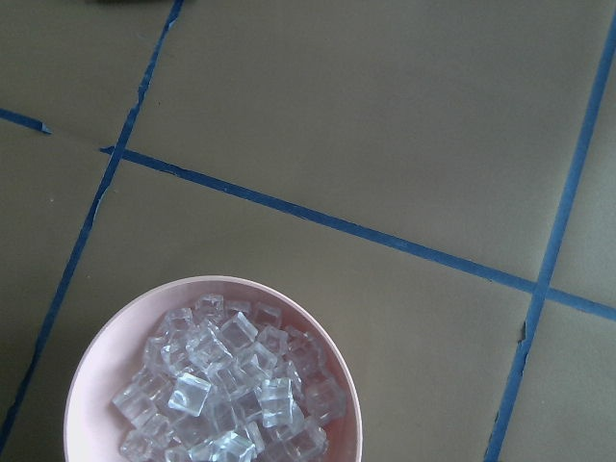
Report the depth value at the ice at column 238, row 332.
329 mm.
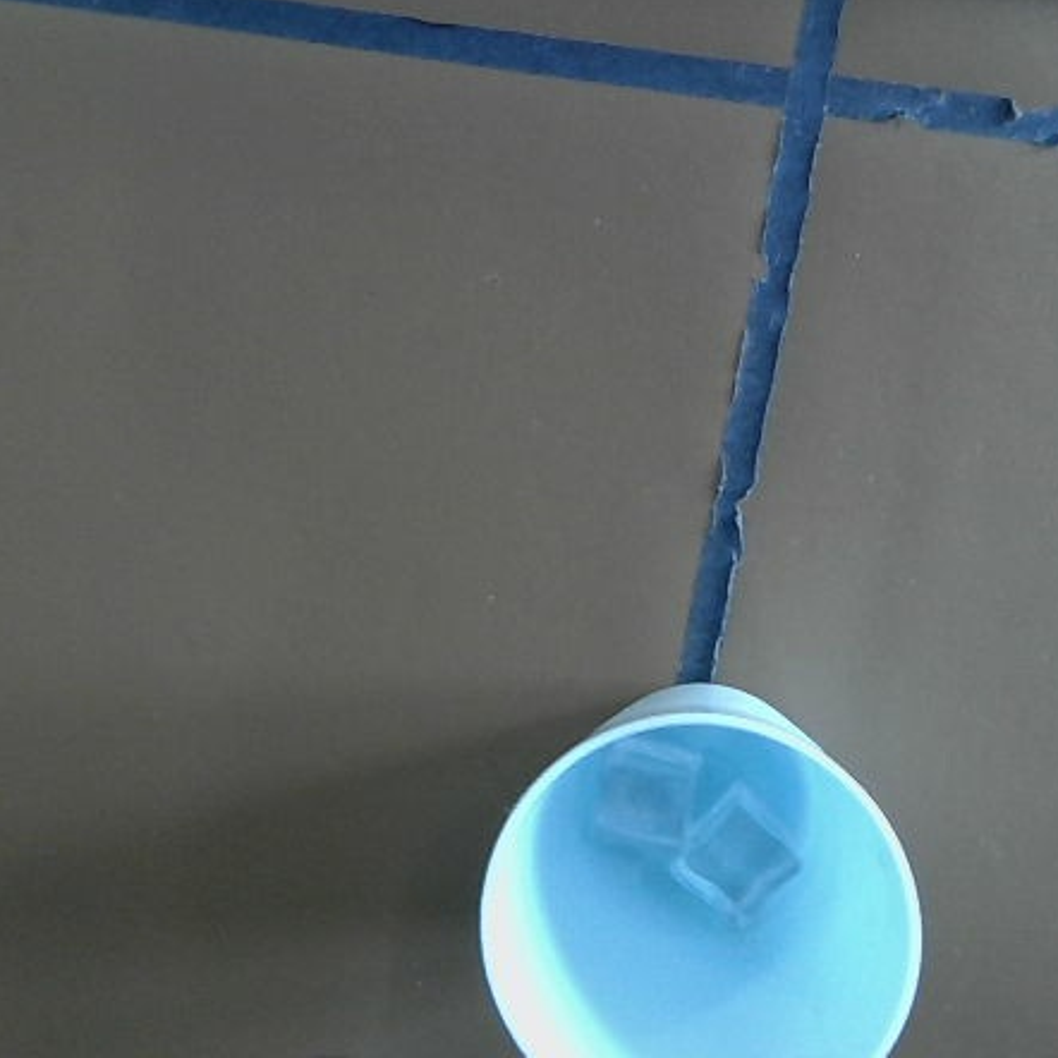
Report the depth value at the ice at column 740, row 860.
265 mm.
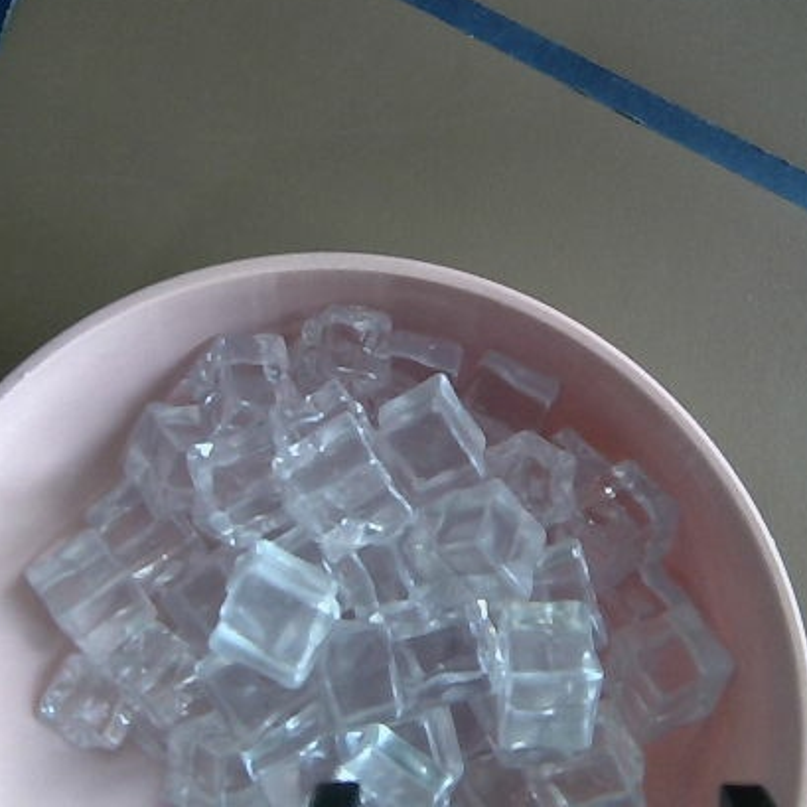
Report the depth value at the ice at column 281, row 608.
201 mm.
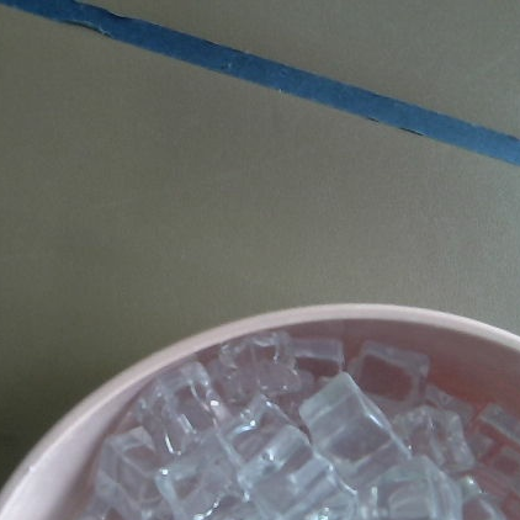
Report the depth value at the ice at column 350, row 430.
170 mm.
